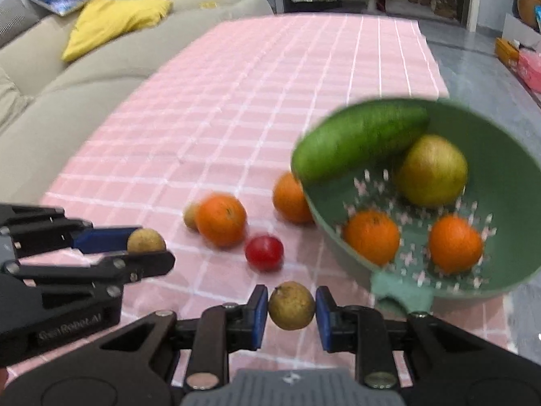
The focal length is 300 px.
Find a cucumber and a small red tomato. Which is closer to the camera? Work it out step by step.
Cucumber: at (361, 134), depth ≈ 17.9 cm
Small red tomato: at (264, 251), depth ≈ 22.9 cm
Compare the depths: 17.9 < 22.9
Answer: cucumber
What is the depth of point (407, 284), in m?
0.136
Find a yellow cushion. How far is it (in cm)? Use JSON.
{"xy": [104, 20], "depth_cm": 85.5}
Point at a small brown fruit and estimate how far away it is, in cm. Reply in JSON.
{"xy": [145, 239], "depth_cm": 17.8}
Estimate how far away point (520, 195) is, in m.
0.201
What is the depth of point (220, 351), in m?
0.071
